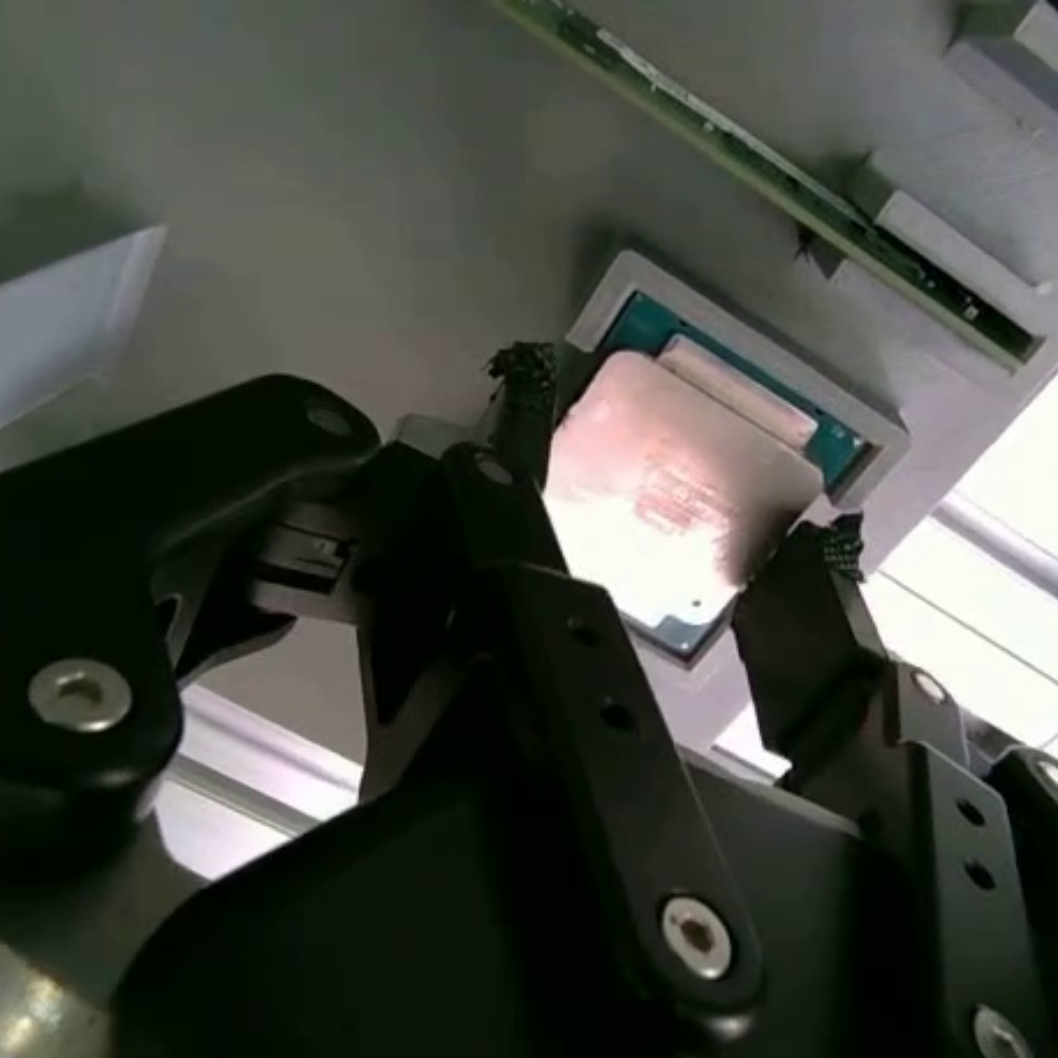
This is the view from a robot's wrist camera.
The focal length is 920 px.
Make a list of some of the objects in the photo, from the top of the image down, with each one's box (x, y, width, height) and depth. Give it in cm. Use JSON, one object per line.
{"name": "green RAM stick", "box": [493, 0, 549, 370], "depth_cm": 12.6}
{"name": "gray plastic slot holder", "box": [567, 248, 343, 259], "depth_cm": 15.2}

